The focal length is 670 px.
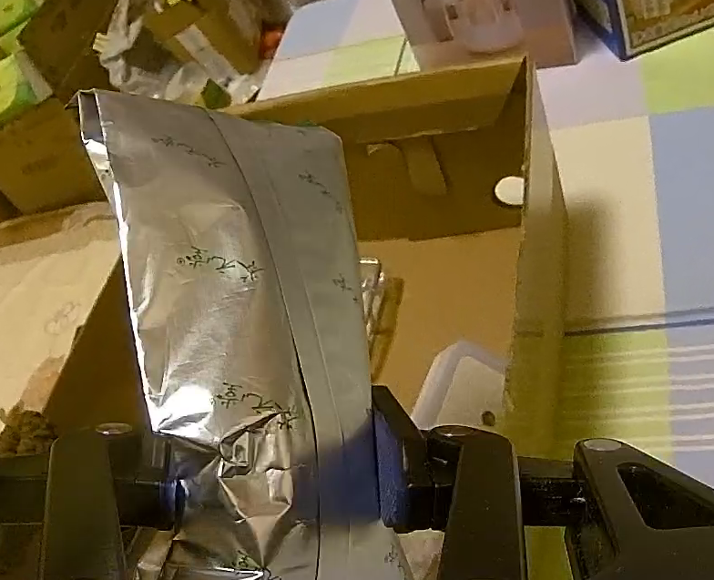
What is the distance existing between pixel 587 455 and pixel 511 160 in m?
0.321

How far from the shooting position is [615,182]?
42.9cm

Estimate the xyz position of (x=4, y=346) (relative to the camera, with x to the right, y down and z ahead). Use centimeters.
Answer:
(-59.3, 10.5, 104.4)

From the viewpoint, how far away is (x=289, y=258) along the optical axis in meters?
0.130

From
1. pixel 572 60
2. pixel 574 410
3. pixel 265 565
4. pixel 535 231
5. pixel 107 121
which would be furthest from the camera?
pixel 572 60

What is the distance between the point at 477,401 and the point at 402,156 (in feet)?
0.520

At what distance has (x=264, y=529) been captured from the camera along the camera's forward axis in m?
0.106

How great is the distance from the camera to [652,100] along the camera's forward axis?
458 millimetres

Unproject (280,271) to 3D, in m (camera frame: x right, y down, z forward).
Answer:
(-0.014, -0.003, 0.127)

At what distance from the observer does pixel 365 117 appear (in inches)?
15.16

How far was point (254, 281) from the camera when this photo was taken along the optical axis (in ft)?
0.396

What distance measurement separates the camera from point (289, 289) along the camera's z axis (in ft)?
0.414

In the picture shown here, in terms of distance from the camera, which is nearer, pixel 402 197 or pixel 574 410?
pixel 574 410

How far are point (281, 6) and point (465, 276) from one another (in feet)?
4.819

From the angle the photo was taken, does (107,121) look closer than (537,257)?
Yes

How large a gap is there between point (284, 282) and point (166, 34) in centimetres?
108.8

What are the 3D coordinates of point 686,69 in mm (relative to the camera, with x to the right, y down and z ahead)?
(258, -162, 462)

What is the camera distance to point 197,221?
0.123 m

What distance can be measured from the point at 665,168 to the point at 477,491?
1.317ft

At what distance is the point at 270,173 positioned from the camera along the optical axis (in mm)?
138

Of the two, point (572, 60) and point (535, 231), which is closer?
point (535, 231)

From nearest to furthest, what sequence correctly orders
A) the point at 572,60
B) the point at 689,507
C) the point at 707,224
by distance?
1. the point at 689,507
2. the point at 707,224
3. the point at 572,60

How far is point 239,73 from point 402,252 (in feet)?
2.607
